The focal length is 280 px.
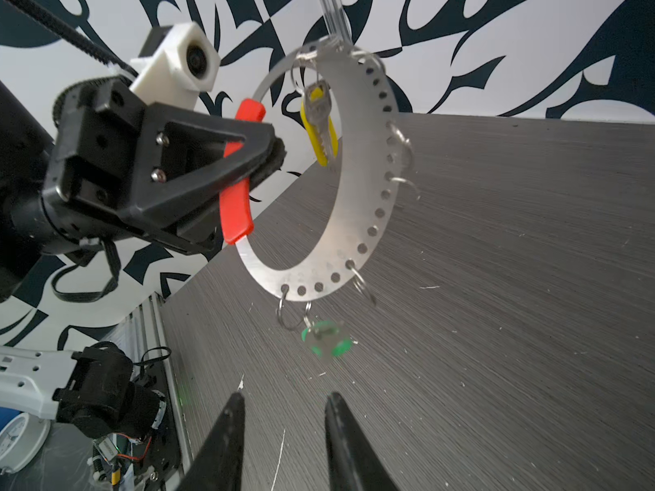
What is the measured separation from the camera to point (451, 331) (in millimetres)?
336

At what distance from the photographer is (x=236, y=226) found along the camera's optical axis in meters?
0.136

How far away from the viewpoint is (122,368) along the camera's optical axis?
33.7 centimetres

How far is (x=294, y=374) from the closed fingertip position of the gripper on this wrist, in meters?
0.300

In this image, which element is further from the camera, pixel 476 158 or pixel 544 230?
pixel 476 158

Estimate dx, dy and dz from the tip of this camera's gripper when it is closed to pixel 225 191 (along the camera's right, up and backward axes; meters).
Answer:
(-0.041, 0.079, -0.051)

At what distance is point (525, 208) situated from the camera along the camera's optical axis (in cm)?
40.4

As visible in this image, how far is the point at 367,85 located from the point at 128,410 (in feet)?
1.491

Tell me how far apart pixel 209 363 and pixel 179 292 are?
22.9cm

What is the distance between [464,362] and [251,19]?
691 millimetres

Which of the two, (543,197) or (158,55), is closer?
(158,55)

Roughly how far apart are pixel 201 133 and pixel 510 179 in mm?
446

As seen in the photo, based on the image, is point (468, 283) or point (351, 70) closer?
point (351, 70)

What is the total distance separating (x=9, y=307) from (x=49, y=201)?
638mm

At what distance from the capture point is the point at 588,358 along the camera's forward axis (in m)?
0.284

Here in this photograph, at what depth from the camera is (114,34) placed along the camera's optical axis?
0.438 m

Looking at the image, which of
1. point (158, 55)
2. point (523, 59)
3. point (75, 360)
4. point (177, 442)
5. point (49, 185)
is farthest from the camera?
point (523, 59)

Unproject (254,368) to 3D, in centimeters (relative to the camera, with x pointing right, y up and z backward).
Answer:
(-11.1, -17.1, -39.6)

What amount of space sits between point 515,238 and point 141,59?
0.428 metres

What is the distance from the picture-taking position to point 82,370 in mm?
307

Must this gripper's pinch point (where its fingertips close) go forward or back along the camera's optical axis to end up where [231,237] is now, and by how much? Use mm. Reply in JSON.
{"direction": "forward", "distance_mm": 42}

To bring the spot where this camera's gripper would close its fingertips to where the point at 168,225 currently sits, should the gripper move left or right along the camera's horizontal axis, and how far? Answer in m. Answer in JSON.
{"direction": "left", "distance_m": 0.079}

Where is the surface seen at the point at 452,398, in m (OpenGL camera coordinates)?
(0.121, -0.143, -0.295)

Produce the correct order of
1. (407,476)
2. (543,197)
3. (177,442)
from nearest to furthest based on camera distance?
(407,476) → (177,442) → (543,197)

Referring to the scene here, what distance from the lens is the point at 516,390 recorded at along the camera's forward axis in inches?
11.17

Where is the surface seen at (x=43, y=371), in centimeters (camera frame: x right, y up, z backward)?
(-34.0, -14.2, -27.9)

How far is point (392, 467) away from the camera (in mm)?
275
